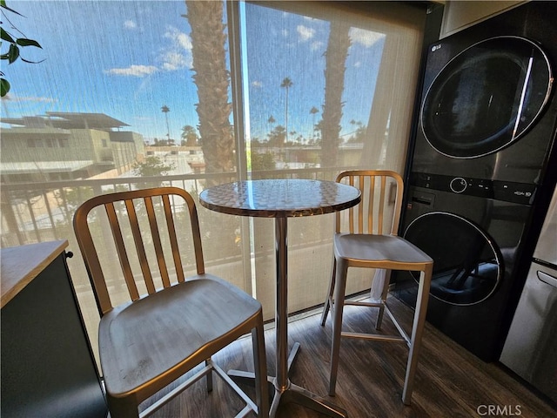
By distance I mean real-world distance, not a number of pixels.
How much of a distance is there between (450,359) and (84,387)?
190 centimetres

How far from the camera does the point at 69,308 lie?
32.8 inches

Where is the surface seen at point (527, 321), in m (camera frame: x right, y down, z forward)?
(1.28, 0.58, 1.20)

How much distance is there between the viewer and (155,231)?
3.28ft

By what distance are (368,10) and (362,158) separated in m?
0.90

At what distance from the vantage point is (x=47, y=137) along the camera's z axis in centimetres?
104

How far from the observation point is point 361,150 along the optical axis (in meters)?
1.67

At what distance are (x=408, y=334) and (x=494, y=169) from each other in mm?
1191

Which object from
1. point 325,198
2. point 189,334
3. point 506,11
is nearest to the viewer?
point 189,334

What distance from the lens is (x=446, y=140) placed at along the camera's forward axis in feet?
4.85

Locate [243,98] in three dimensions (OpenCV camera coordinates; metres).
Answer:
(-0.20, -0.62, 1.32)

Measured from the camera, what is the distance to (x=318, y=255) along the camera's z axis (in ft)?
5.71

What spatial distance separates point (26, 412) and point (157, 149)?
3.44ft

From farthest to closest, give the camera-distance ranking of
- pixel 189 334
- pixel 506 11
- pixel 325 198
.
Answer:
1. pixel 506 11
2. pixel 325 198
3. pixel 189 334

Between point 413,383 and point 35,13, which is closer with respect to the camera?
point 35,13

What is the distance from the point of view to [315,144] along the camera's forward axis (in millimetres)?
1533

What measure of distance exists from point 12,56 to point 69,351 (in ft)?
3.30

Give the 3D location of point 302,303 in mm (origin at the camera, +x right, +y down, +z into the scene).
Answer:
(188, 741, 1827)

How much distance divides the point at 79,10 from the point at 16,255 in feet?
3.42

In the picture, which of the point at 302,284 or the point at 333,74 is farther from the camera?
the point at 302,284

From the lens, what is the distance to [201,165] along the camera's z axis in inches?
52.4

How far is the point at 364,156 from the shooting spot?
1.69m
